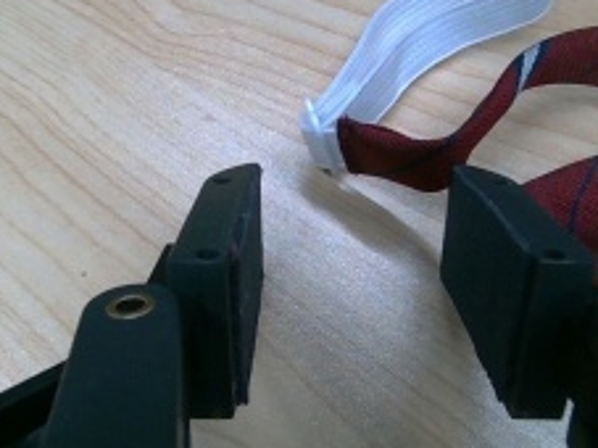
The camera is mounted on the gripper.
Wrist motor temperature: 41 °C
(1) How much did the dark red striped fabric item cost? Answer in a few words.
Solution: I can't tell from the photo.
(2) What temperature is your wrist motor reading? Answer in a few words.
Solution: 41 °C
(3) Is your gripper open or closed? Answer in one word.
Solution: Open
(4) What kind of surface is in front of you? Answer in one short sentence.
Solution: It is a light surface with a wood-grain pattern.
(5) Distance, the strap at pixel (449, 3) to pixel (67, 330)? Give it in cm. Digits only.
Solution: 11.3
